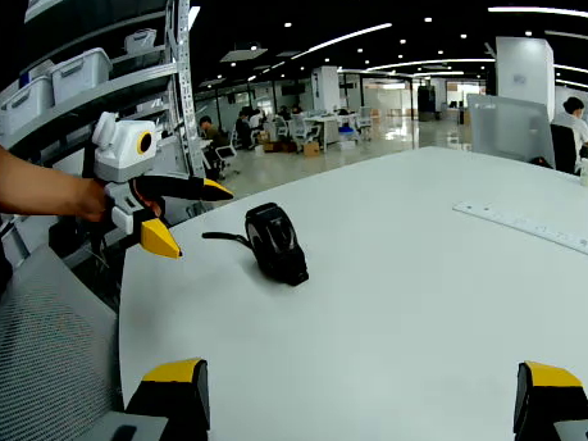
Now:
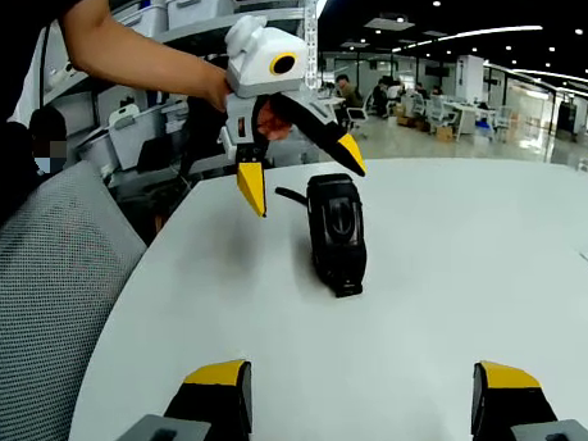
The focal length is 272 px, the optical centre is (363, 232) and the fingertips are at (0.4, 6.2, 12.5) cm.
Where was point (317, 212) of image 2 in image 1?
[263, 232]
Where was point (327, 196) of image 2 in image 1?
[267, 219]
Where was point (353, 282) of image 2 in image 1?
[302, 271]
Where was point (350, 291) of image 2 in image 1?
[302, 278]
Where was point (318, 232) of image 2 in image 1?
[267, 246]
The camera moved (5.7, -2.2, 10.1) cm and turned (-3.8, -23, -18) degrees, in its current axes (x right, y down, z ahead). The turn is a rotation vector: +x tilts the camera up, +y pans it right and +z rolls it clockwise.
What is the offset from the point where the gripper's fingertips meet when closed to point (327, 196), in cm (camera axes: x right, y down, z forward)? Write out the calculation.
In image 1: (267, 219)
Lens distortion: too large to triangulate
Depth ≈ 22.8 cm
Right of the camera = (x - centre x) × depth / focal length = (327 - 363) × 22.8 / 272 = -3.0 cm
Down from the camera = (y - centre y) × depth / focal length = (196 - 232) × 22.8 / 272 = -3.0 cm
From the fingertips = (right, down, depth) - fingertips = (-3.0, -3.0, 22.8) - (0.4, 6.2, 12.5) = (-3.4, -9.2, 10.3) cm
If I closed now, would that point be between the fingertips? no
